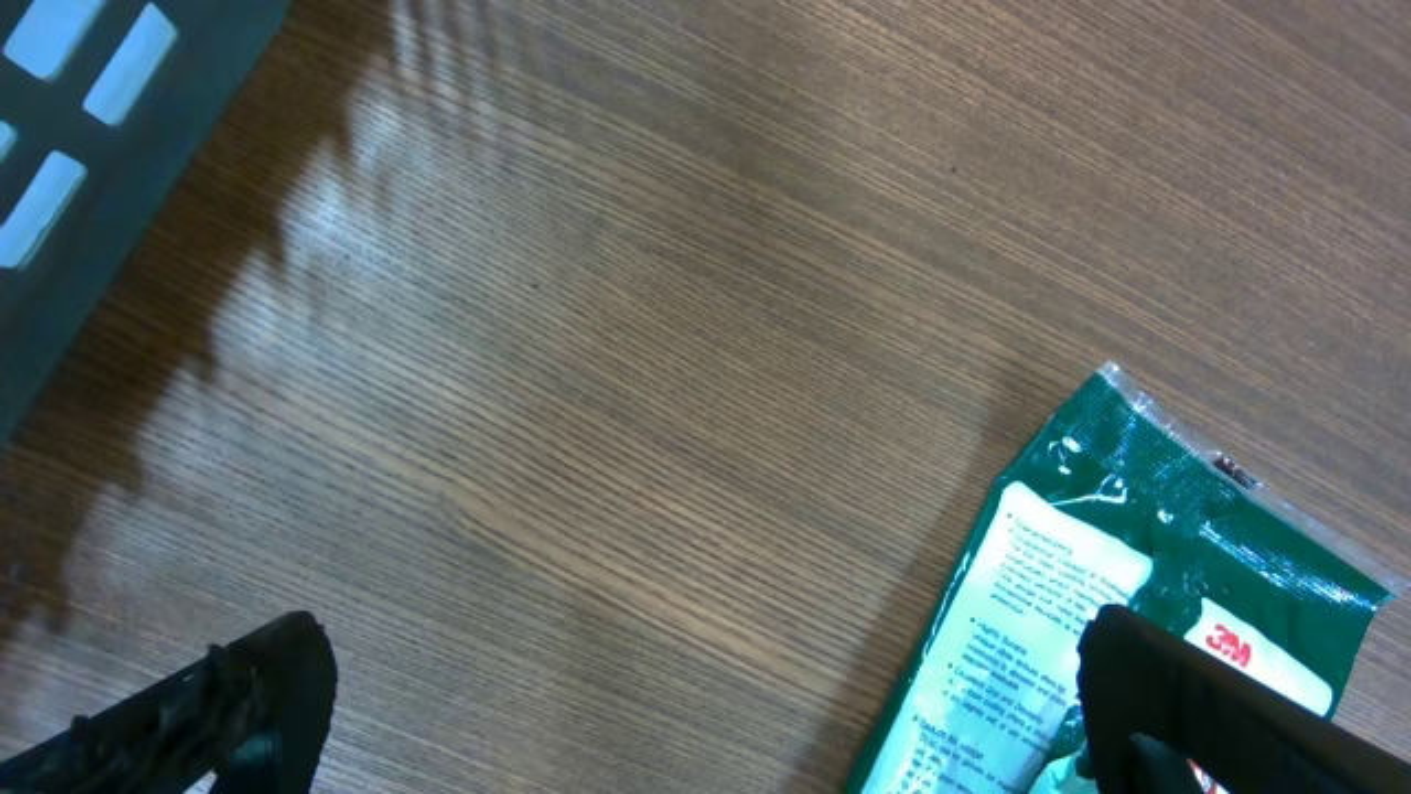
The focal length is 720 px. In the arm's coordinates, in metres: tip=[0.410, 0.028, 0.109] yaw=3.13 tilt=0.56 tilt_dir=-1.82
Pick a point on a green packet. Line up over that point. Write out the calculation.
Green packet: pixel (1125, 519)
Going straight down, the gripper lands at: (646, 545)
Offset right in the image ≈ 0.152 m
Offset up in the image ≈ 0.008 m
Image right, in the arm's axes = (cos(yaw), sin(yaw)) = (cos(3.13), sin(3.13)) = (-1.000, 0.012)
Image up, in the arm's axes = (-sin(yaw), cos(yaw)) = (-0.012, -1.000)
Move = offset right × image right + offset up × image up = 0.152 × (-1.000, 0.012) + 0.008 × (-0.012, -1.000) = (-0.152, -0.006) m
Goal = tip + move = (0.410, 0.028) + (-0.152, -0.006) = (0.258, 0.022) m
Length of the move = √((-0.152)² + (-0.006)²) = 0.152 m
Lined up before the move (within 0.02 m)? 0.152 ≥ 0.02, so no
